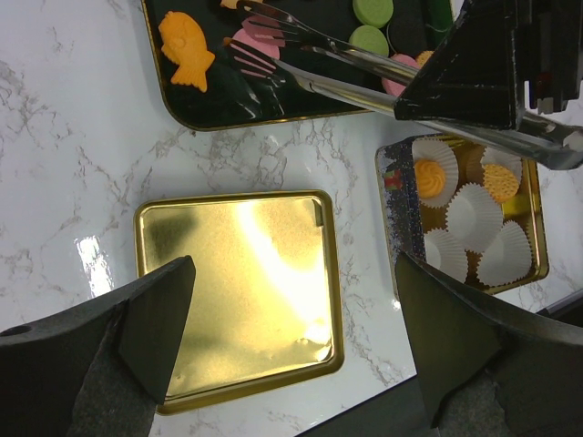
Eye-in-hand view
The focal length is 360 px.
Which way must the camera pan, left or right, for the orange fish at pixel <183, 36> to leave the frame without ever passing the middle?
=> Right
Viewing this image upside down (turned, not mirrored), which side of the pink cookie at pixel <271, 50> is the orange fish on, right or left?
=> Right
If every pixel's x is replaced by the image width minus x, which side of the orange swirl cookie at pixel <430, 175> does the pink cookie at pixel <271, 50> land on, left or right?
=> Right
